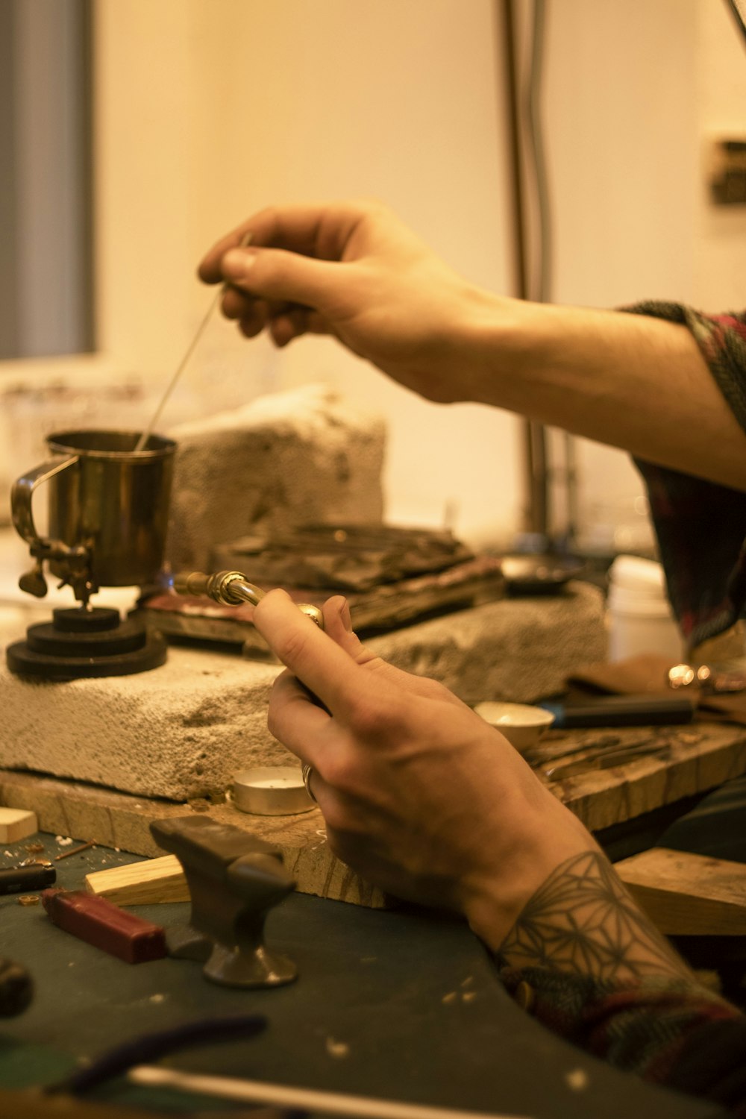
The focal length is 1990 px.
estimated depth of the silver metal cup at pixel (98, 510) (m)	1.23
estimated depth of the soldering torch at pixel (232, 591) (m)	1.06
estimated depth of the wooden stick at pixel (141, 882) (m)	1.03
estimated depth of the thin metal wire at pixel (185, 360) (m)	1.36
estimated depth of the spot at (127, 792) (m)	1.14
